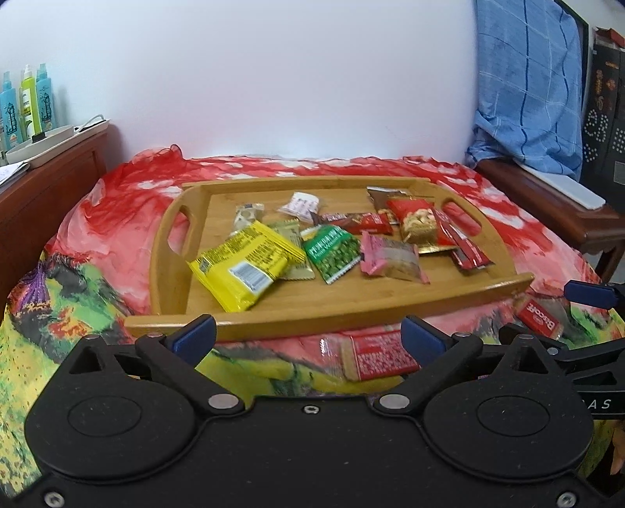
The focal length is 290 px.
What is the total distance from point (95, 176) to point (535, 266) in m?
0.79

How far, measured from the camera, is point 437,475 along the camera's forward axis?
3.7cm

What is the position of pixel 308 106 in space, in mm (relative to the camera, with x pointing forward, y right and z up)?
(616, -6, 321)

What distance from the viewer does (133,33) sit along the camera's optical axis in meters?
0.44

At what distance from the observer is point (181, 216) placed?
31.4cm

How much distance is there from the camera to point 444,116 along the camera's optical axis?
2.150 ft

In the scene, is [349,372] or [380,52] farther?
[380,52]

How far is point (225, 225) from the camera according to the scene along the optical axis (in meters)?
0.32

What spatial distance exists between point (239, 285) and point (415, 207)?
0.20 metres

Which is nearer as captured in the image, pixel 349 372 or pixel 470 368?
pixel 470 368

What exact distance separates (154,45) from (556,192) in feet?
3.26

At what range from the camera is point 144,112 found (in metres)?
0.56

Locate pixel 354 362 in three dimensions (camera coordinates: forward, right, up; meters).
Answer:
(0.191, 0.031, -0.081)

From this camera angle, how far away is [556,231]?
41.3 centimetres

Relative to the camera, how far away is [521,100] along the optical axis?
1.833 feet

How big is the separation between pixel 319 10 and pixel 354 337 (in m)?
0.65

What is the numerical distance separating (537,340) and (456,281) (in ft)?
0.63

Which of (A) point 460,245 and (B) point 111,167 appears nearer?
(A) point 460,245

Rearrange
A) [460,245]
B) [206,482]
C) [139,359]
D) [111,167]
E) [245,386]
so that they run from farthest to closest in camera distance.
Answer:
[111,167]
[460,245]
[245,386]
[139,359]
[206,482]

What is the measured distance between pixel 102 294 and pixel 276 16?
619 millimetres

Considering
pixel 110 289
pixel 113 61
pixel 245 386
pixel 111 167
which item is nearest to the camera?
pixel 245 386

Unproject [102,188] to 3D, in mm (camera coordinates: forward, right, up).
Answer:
(465, -413, 115)

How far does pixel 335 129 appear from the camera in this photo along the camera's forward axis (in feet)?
2.15
